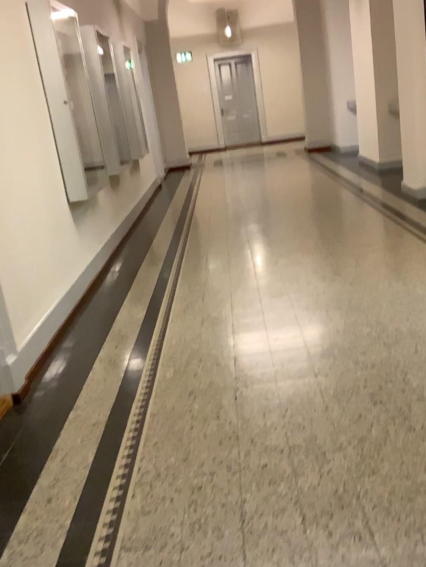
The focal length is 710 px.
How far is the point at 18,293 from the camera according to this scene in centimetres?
425

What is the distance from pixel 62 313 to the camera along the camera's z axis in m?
4.67

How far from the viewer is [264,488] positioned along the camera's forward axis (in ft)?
8.20

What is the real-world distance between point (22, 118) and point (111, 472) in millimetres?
2831

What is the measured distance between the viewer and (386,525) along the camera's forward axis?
2183 mm

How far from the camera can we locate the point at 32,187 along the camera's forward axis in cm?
476

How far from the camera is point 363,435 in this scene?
2.77 m

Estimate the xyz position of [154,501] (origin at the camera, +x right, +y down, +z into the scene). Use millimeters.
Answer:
(-208, 785, 2529)

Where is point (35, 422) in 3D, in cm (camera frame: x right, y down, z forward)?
(-83, 66, 336)

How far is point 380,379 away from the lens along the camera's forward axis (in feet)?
10.7

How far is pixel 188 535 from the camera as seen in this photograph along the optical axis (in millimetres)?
2296

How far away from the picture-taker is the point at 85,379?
12.5 ft

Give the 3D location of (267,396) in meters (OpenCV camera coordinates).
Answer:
(0.25, 0.53, 3.28)
